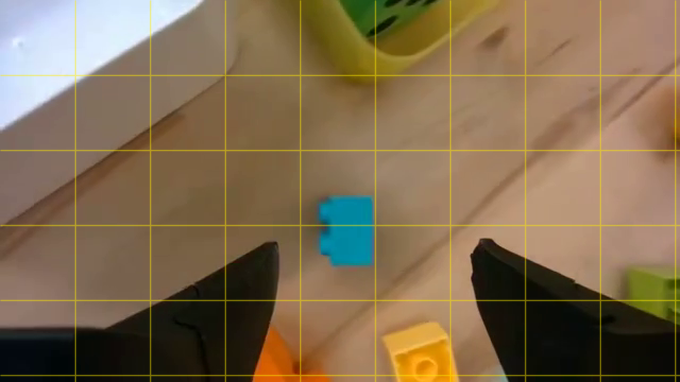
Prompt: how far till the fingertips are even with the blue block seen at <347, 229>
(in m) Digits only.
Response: 0.046

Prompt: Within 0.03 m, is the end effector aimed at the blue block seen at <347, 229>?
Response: yep

